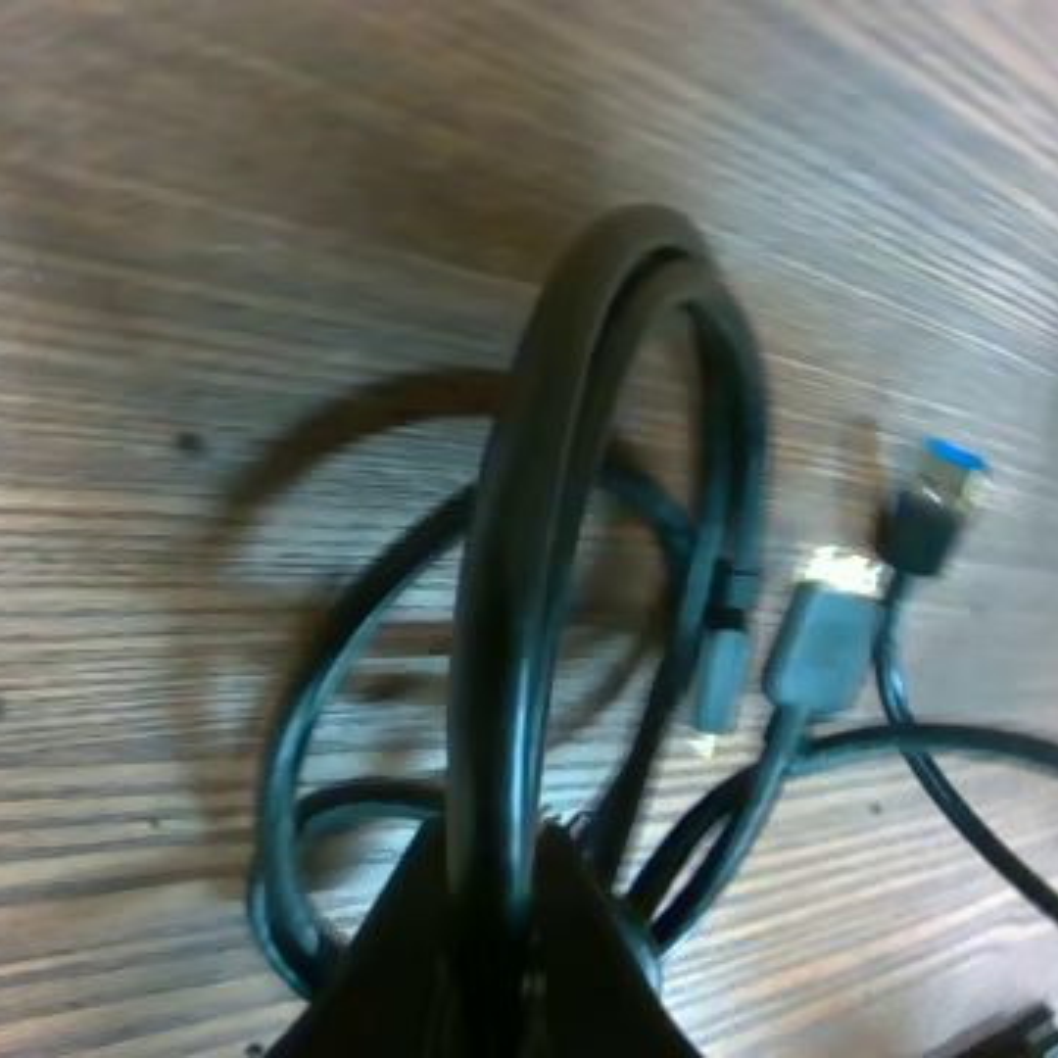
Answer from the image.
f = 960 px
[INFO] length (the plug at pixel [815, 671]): 4 centimeters.
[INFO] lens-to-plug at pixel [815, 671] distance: 19 centimeters.
